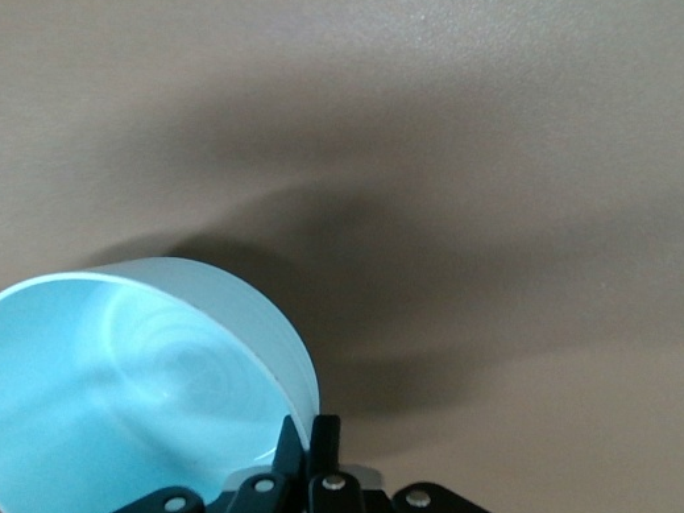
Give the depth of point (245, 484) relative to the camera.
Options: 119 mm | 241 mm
119 mm
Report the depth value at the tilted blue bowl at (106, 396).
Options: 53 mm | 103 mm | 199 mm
199 mm
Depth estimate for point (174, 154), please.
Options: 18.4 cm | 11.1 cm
18.4 cm
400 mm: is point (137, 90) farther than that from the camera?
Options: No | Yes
No
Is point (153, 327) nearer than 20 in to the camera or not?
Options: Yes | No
Yes
